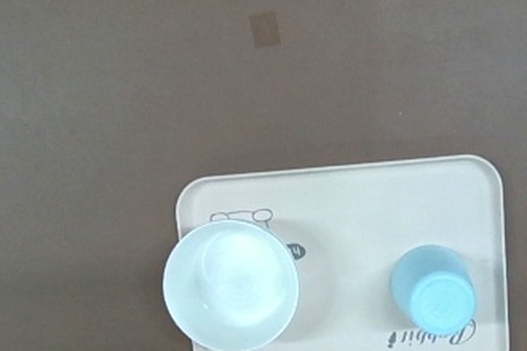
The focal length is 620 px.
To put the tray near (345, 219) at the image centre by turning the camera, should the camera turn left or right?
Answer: Right
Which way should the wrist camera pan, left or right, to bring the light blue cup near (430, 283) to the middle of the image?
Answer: Right
